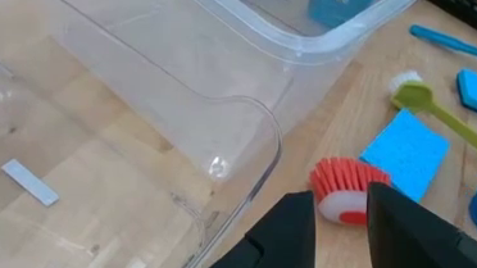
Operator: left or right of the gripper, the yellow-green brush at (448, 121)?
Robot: right
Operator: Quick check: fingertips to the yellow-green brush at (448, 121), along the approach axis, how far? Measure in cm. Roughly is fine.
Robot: 33 centimetres
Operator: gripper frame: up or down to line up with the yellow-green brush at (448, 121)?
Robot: down
